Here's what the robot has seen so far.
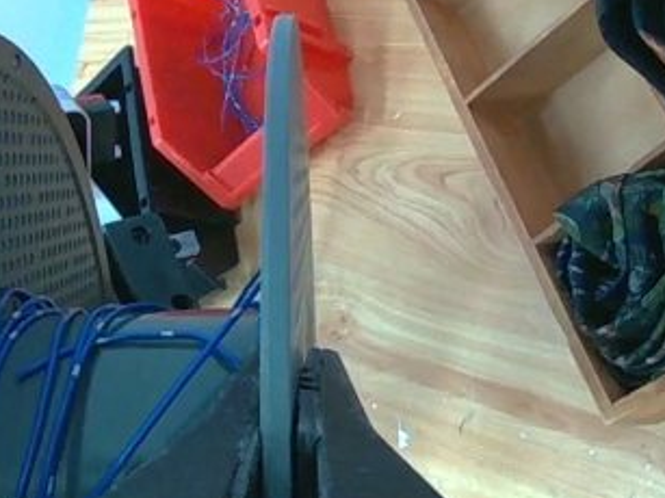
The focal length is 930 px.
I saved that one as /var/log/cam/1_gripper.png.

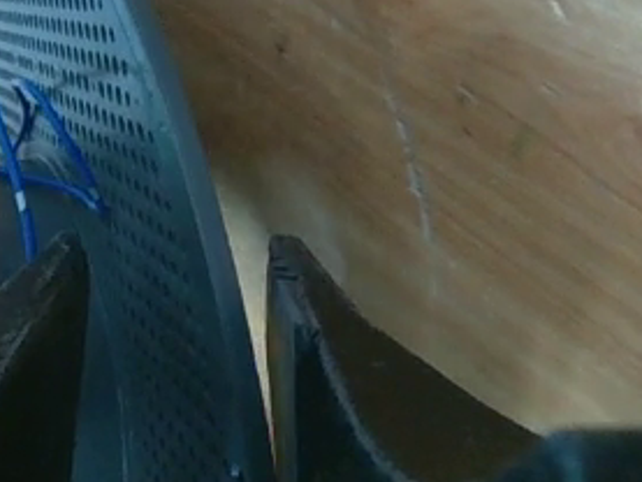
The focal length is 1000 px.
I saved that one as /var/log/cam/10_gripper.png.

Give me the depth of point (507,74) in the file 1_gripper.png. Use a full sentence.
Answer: The distance between the lens and point (507,74) in the file 1_gripper.png is 457 millimeters.
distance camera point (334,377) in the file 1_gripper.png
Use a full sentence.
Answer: Point (334,377) in the file 1_gripper.png has a depth from the camera of 130 millimeters.
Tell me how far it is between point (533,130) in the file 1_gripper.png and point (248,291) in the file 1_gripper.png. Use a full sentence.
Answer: The vector from point (533,130) in the file 1_gripper.png to point (248,291) in the file 1_gripper.png has a length of 206 millimeters.
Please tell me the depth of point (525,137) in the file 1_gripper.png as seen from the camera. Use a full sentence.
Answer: The range from the camera to point (525,137) in the file 1_gripper.png is 490 millimeters.
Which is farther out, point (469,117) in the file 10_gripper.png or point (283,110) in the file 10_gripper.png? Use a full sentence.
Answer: For point (469,117) in the file 10_gripper.png versus point (283,110) in the file 10_gripper.png, the deeper object is point (283,110) in the file 10_gripper.png.
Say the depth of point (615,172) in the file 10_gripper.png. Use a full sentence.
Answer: The camera is separated from point (615,172) in the file 10_gripper.png by 136 millimeters.
